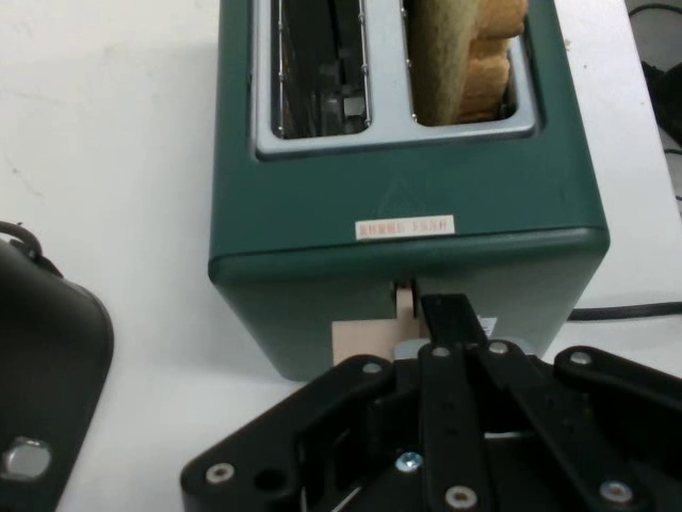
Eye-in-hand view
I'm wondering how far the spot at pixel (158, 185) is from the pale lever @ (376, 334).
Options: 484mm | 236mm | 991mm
236mm
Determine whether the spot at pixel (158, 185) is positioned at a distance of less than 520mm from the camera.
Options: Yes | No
Yes
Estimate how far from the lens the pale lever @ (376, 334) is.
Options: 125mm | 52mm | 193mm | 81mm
193mm
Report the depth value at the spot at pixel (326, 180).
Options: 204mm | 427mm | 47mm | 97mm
204mm
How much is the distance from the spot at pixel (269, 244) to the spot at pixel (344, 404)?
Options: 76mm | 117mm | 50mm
76mm
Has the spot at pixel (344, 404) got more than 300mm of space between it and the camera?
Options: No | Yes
No
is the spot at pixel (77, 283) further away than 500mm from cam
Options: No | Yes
No
